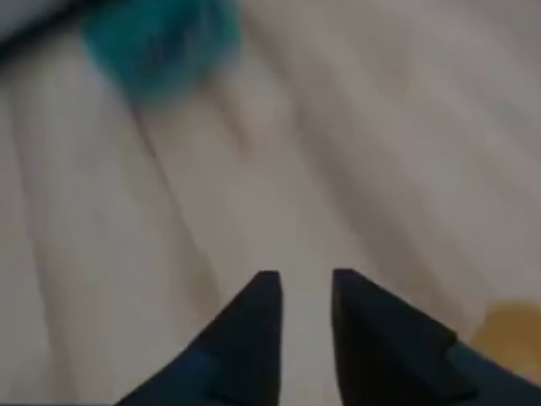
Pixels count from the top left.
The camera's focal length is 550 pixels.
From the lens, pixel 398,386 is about 6.8 centimetres away.
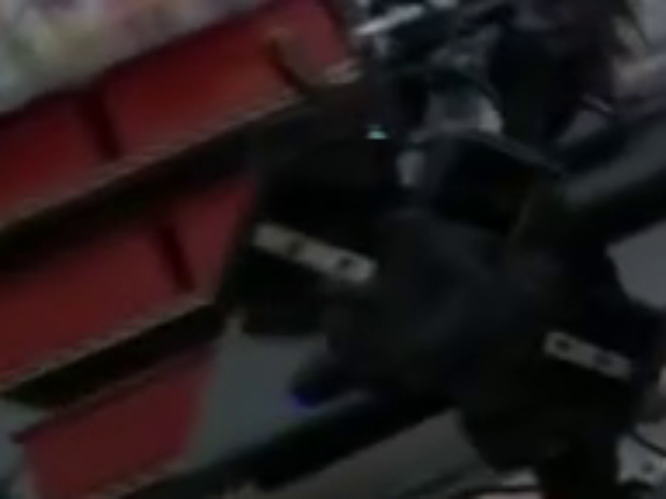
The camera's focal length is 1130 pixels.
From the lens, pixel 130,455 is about 287.2 centimetres away.
